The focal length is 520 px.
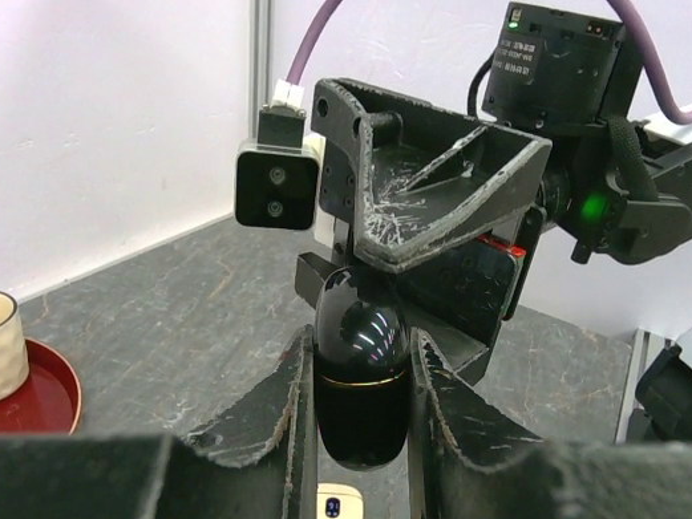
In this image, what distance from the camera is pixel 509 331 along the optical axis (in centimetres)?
72.9

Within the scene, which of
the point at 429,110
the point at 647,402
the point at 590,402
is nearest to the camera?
the point at 429,110

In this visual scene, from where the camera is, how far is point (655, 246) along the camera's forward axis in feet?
0.885

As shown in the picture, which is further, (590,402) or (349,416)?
(590,402)

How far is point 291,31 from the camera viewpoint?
0.900 m

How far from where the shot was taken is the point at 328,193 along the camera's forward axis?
24.1 cm

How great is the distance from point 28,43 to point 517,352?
0.713 metres

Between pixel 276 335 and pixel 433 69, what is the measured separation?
46.0 cm

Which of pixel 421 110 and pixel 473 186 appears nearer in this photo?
pixel 473 186

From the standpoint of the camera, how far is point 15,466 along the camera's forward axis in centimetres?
3.4

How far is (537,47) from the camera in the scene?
0.757 ft

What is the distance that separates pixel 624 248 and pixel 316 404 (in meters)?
0.219

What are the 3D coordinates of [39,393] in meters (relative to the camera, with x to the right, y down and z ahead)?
(-0.312, 0.137, 0.538)

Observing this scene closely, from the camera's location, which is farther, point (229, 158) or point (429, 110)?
point (229, 158)

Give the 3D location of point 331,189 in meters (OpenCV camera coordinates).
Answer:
(-0.006, -0.032, 0.240)

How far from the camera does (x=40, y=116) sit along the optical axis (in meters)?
0.665

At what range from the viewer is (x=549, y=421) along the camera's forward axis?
57.5 cm

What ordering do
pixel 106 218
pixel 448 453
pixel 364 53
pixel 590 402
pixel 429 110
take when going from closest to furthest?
1. pixel 448 453
2. pixel 429 110
3. pixel 590 402
4. pixel 106 218
5. pixel 364 53

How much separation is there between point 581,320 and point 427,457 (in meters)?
0.792

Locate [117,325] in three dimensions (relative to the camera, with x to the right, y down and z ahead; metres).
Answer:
(-0.282, 0.083, 0.656)

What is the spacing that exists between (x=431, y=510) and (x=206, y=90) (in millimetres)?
886

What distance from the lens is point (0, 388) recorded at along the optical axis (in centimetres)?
51.7

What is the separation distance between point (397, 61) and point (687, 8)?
390 millimetres
